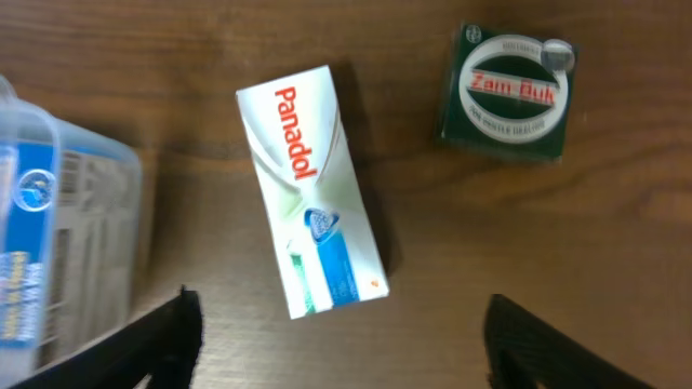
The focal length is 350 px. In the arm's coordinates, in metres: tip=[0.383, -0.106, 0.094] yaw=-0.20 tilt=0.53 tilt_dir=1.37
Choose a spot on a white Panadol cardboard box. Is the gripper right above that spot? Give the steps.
White Panadol cardboard box: pixel (328, 257)
Where the gripper would land: (343, 280)
Offset right in the picture ≈ -0.008 m
Offset up in the picture ≈ 0.011 m
Picture right, in the arm's axes = (cos(yaw), sin(yaw)) = (cos(-0.20), sin(-0.20)) = (0.980, -0.199)
Picture up, in the arm's axes = (-sin(yaw), cos(yaw)) = (0.199, 0.980)
Move = offset right × picture right + offset up × picture up = -0.008 × (0.980, -0.199) + 0.011 × (0.199, 0.980) = (-0.006, 0.012) m
Goal = tip + move = (0.383, -0.106) + (-0.006, 0.012) = (0.377, -0.094) m
Distance to move = √((-0.006)² + 0.012²) = 0.013 m
Lined up (within 0.02 m)? 0.013 < 0.02, so yes
